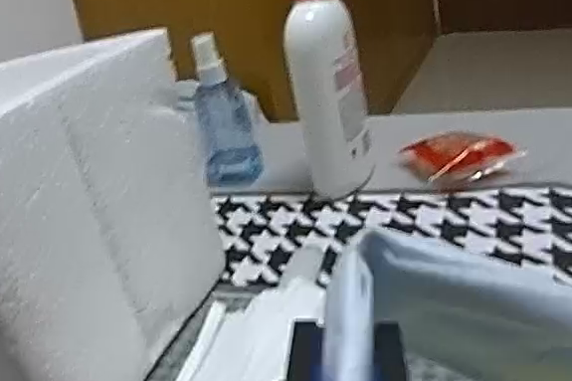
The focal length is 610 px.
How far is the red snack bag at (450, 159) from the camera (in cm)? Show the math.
Actual size ≈ 8.1 cm
Edge pixels: (411, 168), (515, 147)
Size in pixels = sqrt((515 - 411)^2 + (168 - 147)^2) = 106 px
Depth = focal length * actual size / size in pixels = 610 * 8.1 / 106 = 46.6 cm
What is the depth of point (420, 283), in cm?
13.2
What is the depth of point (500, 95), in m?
2.78
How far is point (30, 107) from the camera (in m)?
0.23
